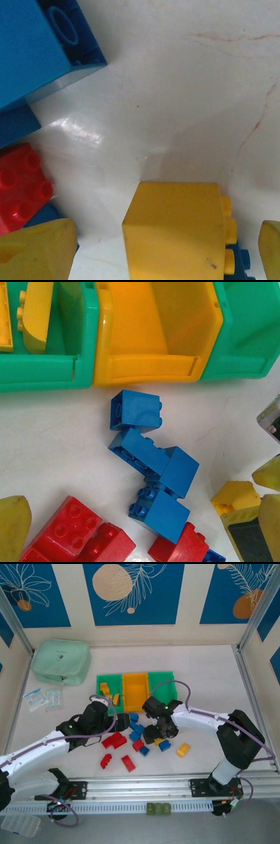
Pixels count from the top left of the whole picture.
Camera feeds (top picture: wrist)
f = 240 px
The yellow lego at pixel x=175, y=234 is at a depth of 0.088 m.
